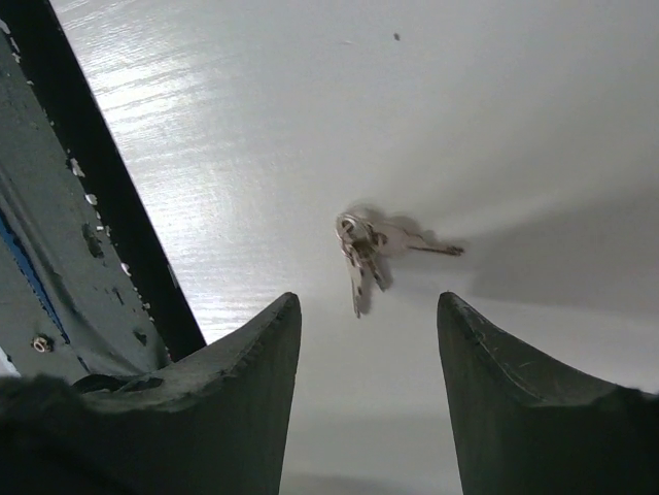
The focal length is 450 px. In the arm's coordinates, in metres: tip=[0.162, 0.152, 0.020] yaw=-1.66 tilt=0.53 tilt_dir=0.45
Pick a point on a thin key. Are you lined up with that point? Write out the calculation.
Thin key: pixel (393, 239)
Where the gripper would land: (380, 278)
Gap right in the image ≈ 0.006 m
Gap up in the image ≈ 0.017 m
Image right, in the arm's axes = (cos(yaw), sin(yaw)) = (cos(-1.66), sin(-1.66)) = (-0.089, -0.996)
Image up, in the arm's axes = (-sin(yaw), cos(yaw)) = (0.996, -0.089)
Move = gap right × image right + gap up × image up = 0.006 × (-0.089, -0.996) + 0.017 × (0.996, -0.089) = (0.016, -0.007) m
Target = tip + move = (0.162, 0.152) + (0.016, -0.007) = (0.178, 0.145) m
Distance to move = √(0.016² + (-0.007)²) = 0.017 m
Lined up (within 0.02 m)? 0.017 < 0.02, so yes
